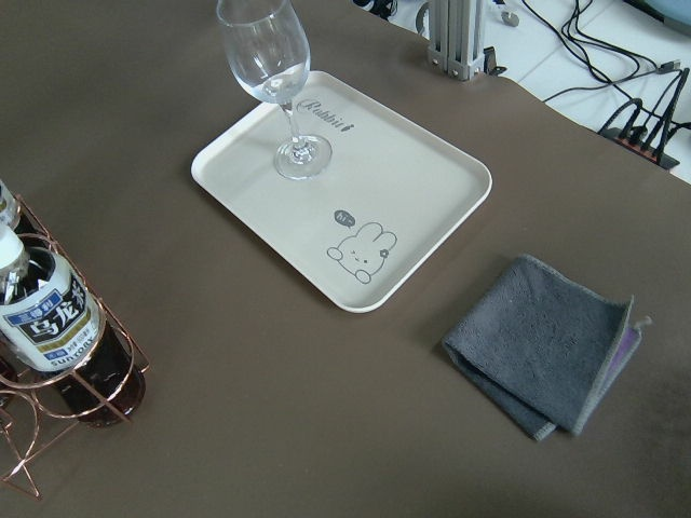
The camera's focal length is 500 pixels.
The spot at pixel [648, 193] is at a depth of 0.50 m.
The spot at pixel [563, 258] is at a depth of 0.48 m.
The spot at pixel [19, 424] is at a depth of 0.48 m.
The spot at pixel [641, 133] is at a depth of 0.64 m.
The spot at pixel [153, 172] is at a depth of 0.63 m.
